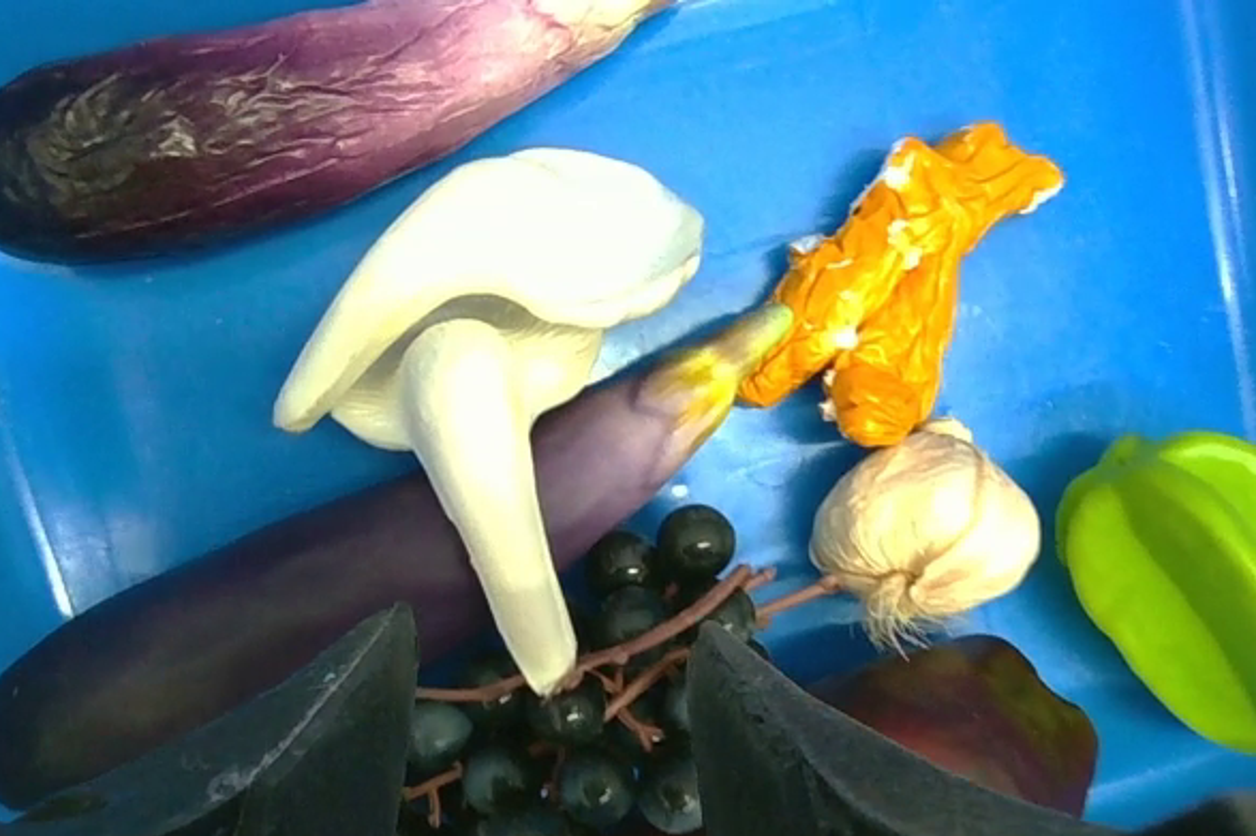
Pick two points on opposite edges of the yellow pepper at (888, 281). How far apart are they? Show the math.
Actual size ≈ 7.5 cm
Opposite edges: (826, 390), (981, 122)
Apparent size = √((981 - 826)² + (390 - 122)²) = 310 px
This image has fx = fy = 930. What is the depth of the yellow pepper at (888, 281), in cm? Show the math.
Distance from the camera = focal length × actual size / apparent size = 930 × 7.5 / 310 = 22.5 cm
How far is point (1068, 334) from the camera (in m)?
0.246
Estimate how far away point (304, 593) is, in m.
0.194
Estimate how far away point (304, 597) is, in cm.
19.4
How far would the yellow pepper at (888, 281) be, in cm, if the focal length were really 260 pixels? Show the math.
Distance from the camera = focal length × actual size / apparent size = 260 × 7.5 / 310 = 6.3 cm
